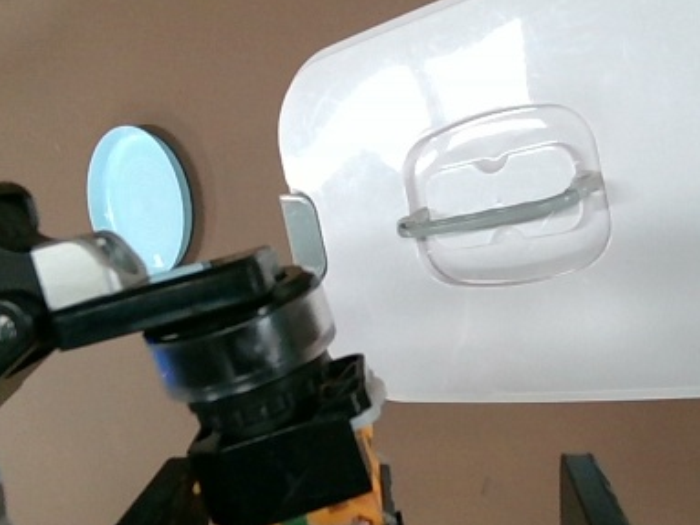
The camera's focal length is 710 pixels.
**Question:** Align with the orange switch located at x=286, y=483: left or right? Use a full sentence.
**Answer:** With the gripper as reference, the orange switch located at x=286, y=483 sits to the left.

